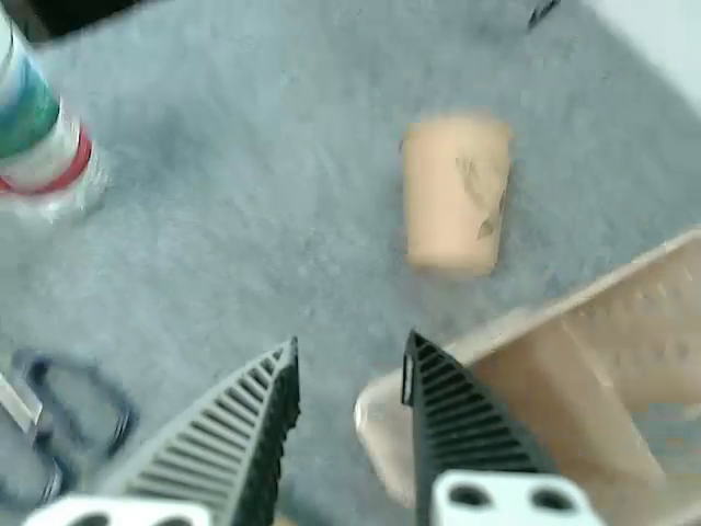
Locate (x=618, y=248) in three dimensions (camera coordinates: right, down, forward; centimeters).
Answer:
(19.5, -0.8, 35.2)

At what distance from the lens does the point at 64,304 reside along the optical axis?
292mm

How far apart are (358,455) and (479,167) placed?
18.5 cm

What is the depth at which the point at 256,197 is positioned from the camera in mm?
316

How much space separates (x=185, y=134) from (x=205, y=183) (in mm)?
33

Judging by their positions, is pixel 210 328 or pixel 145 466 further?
pixel 210 328

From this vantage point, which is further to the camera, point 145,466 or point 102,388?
point 102,388

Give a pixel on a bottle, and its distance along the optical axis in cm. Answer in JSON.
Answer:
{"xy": [38, 132], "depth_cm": 24.3}

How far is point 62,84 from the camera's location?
308 millimetres

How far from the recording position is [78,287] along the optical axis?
29.3cm

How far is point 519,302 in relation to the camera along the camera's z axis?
0.34 m

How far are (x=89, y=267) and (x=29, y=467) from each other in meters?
0.12

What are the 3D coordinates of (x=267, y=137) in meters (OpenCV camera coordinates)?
(-0.047, -0.078, 0.321)

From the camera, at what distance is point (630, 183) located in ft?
1.16

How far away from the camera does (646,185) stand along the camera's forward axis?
0.35 meters

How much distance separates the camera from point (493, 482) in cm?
7.4

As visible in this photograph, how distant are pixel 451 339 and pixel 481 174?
11.2cm
